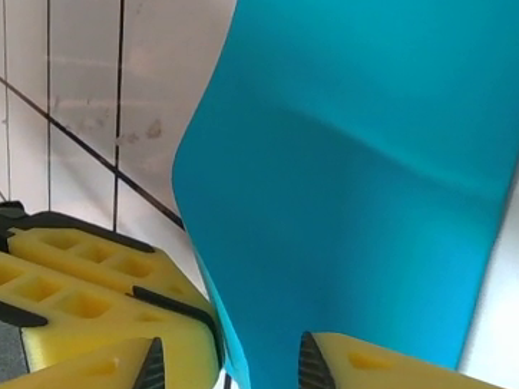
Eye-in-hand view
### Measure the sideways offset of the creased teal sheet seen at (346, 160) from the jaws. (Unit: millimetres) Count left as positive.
-29

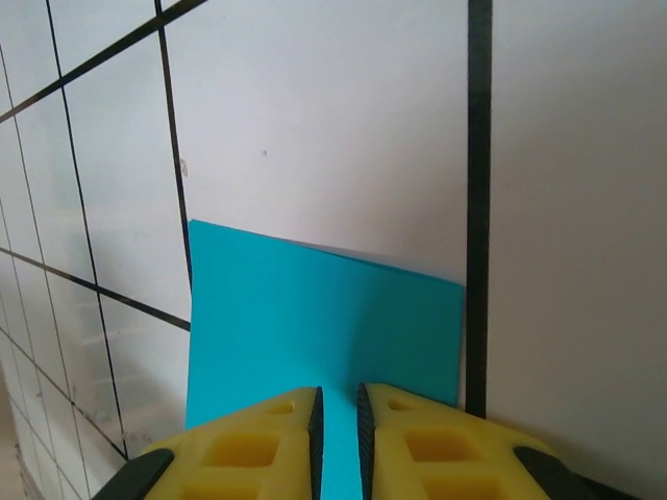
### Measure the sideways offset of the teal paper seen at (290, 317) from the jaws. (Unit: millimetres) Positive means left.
13

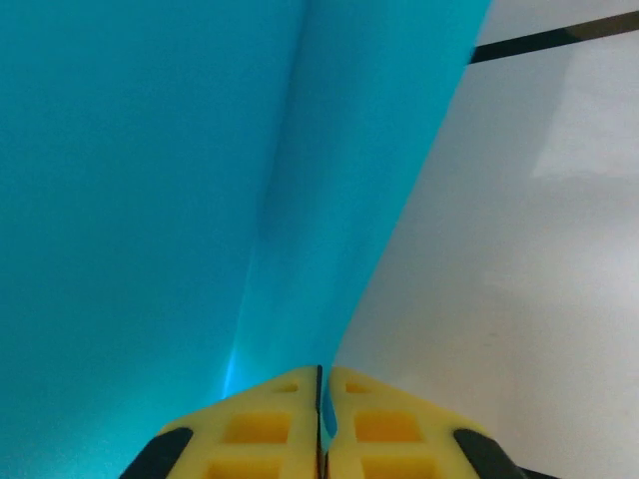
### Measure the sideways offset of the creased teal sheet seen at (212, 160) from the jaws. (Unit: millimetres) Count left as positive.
34

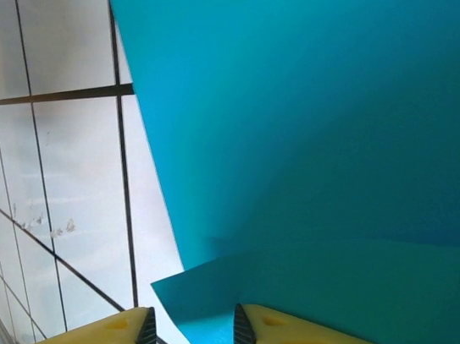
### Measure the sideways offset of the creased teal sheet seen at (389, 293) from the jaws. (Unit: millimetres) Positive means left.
-36

